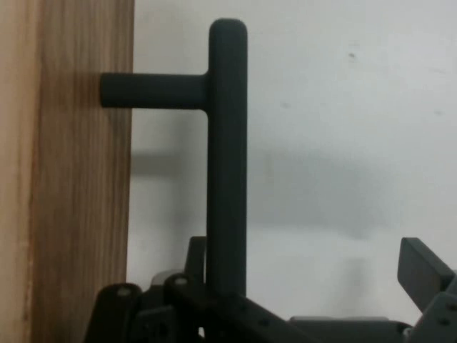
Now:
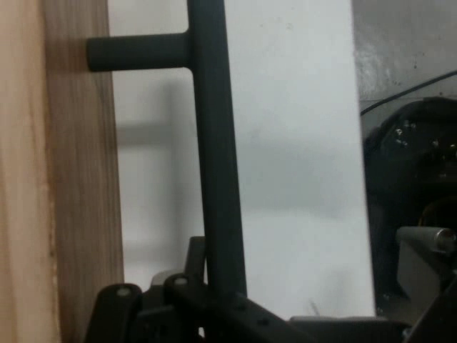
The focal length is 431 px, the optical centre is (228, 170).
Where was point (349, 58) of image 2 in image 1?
out of view
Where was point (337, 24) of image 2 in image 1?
out of view
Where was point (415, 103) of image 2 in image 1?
out of view
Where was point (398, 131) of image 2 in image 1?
out of view
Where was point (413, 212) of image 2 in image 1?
out of view
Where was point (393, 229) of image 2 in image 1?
out of view
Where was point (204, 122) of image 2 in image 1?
moved
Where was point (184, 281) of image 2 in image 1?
on the gripper
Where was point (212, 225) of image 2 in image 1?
moved
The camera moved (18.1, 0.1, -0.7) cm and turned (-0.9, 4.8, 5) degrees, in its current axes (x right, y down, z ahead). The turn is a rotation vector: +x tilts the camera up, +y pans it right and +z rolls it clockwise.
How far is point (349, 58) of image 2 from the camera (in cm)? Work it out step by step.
Match in image 1: out of view, so can't triangulate
Depth ≈ 25.3 cm
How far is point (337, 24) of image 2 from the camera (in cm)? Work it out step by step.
Match in image 1: out of view, so can't triangulate
Depth ≈ 25.4 cm
